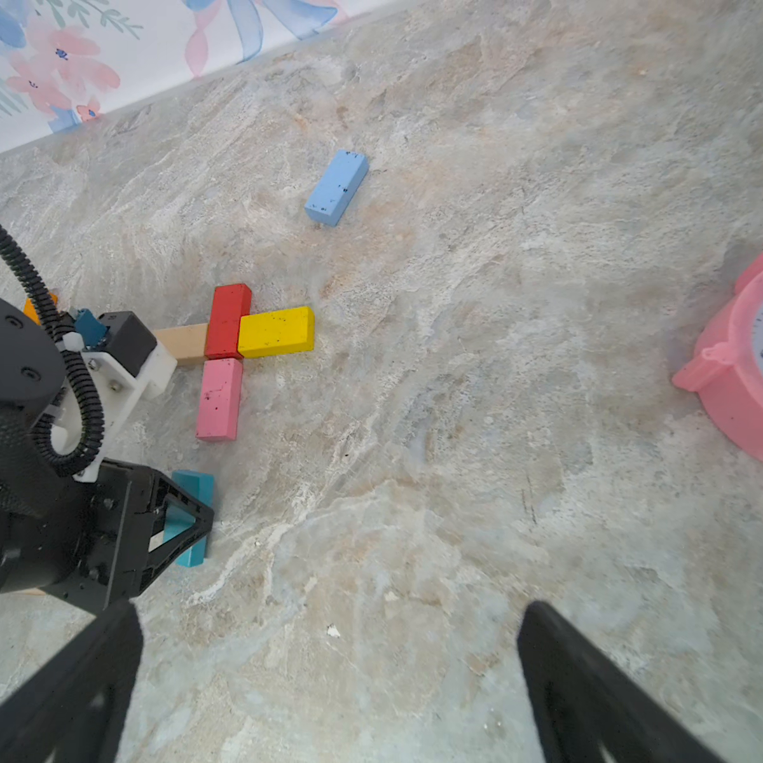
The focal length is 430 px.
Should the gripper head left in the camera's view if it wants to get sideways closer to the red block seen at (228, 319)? Yes.
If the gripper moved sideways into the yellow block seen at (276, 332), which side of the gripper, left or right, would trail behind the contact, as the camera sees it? Right.
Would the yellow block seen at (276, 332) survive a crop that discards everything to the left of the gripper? No.
